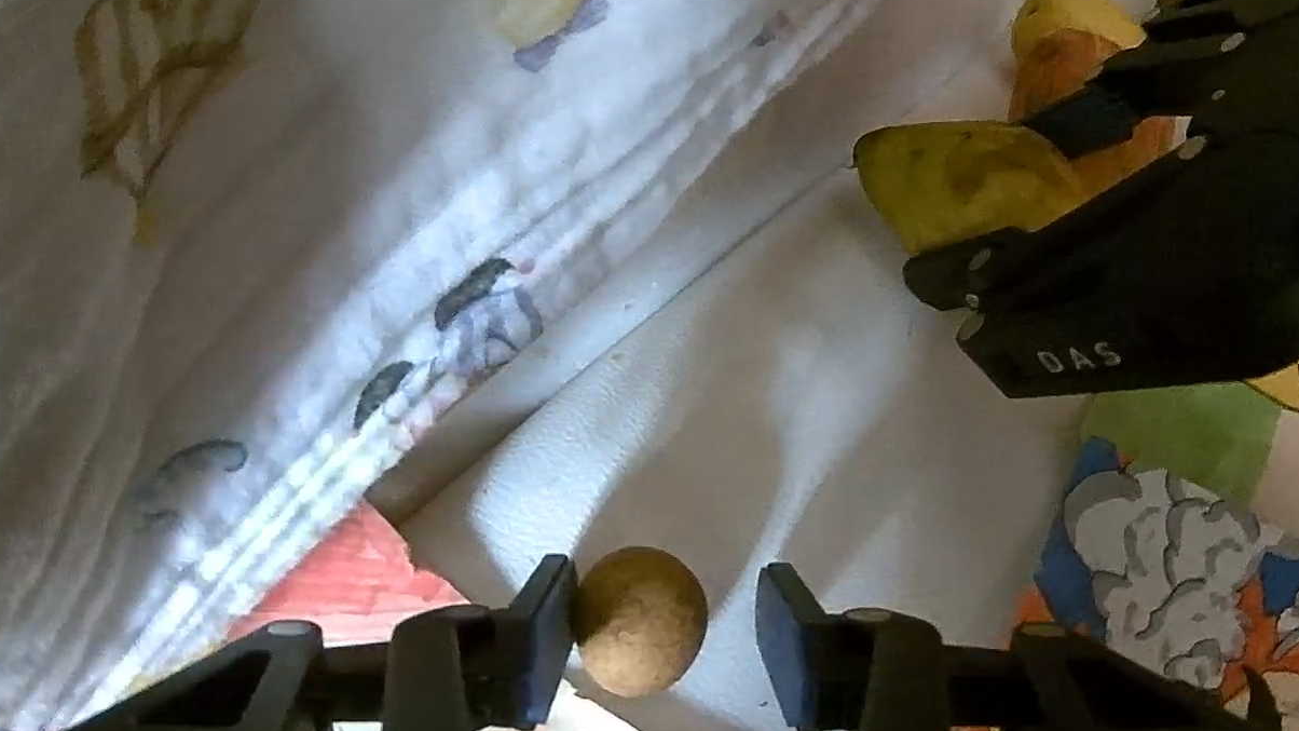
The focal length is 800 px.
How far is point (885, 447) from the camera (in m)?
0.191
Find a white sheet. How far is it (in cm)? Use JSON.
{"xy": [767, 394], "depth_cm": 20.0}
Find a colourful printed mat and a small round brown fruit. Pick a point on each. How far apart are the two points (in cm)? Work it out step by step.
Colourful printed mat: at (1252, 590), depth ~ 15.7 cm
Small round brown fruit: at (639, 619), depth ~ 14.2 cm
Offset across the image ~ 15.3 cm
Depth offset = 15.7 - 14.2 = 1.5 cm
Distance = sqrt(offset across the image**2 + depth offset**2) = sqrt(15.3**2 + 1.5**2) = 15.4 cm
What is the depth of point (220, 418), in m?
0.093
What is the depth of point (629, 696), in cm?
14.5
